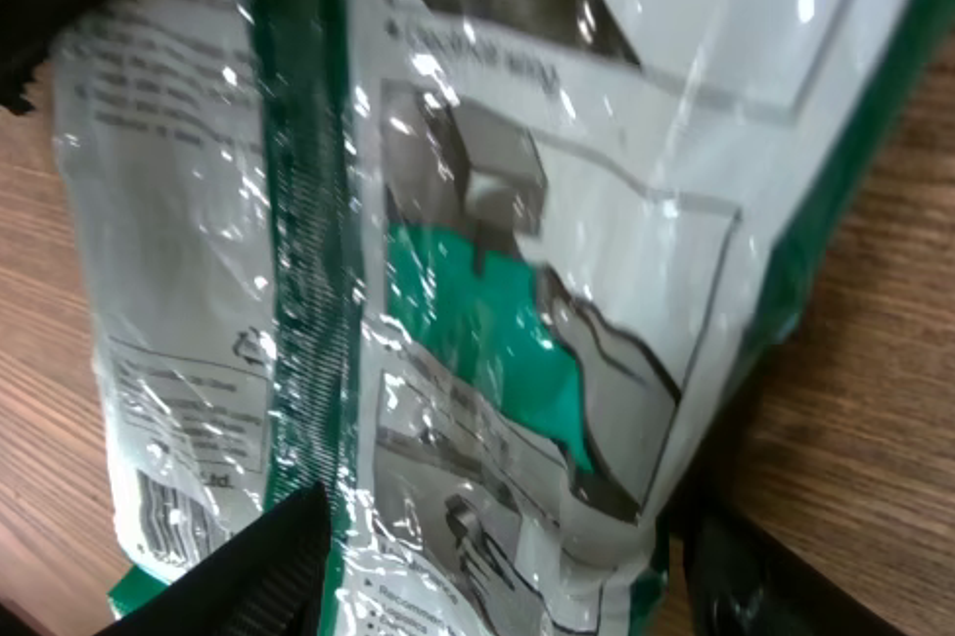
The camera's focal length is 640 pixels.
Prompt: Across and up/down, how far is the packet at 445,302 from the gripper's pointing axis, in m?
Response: left by 0.008 meters, then up by 0.032 meters

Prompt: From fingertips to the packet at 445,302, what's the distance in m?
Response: 0.034 meters

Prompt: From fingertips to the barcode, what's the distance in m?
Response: 0.092 meters

